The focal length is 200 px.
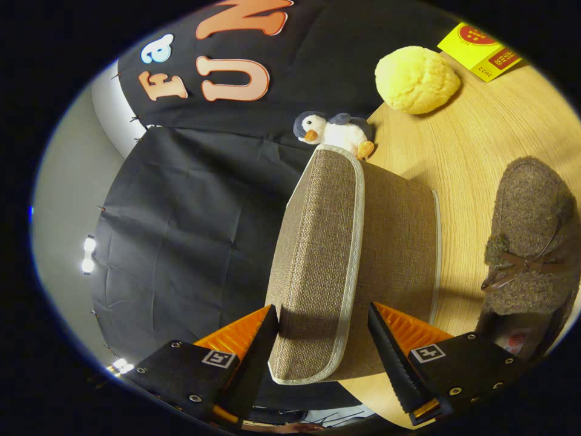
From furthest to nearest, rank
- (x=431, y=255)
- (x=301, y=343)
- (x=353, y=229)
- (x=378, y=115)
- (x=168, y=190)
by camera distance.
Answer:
(x=168, y=190) → (x=378, y=115) → (x=431, y=255) → (x=353, y=229) → (x=301, y=343)

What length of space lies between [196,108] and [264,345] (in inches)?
42.92

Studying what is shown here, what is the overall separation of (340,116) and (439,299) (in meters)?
0.46

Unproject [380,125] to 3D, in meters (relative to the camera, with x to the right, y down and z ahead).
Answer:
(0.220, -0.279, 0.424)

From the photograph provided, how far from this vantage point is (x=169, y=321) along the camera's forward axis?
2.389 feet

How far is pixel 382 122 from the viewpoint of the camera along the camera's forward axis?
417mm

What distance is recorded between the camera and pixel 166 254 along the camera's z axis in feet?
2.67

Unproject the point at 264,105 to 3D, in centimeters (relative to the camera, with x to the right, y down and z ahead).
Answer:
(-13.1, -55.1, 72.5)

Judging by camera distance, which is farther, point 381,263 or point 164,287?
point 164,287

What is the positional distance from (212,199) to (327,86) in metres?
0.73

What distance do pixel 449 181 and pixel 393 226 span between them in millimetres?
123

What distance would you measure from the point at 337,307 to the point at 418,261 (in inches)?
4.42

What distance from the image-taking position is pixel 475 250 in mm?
139

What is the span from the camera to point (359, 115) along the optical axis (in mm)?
653

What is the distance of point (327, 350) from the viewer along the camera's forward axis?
0.393 ft

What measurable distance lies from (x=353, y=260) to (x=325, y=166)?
3.85 inches

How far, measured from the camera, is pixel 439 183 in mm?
218

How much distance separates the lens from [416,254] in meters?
0.18

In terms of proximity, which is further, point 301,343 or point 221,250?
point 221,250

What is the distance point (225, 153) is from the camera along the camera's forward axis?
95.3cm

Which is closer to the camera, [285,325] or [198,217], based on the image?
[285,325]

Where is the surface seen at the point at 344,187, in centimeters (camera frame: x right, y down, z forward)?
(4.6, -3.1, 16.9)

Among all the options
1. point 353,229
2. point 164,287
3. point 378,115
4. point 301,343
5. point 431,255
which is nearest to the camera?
point 301,343
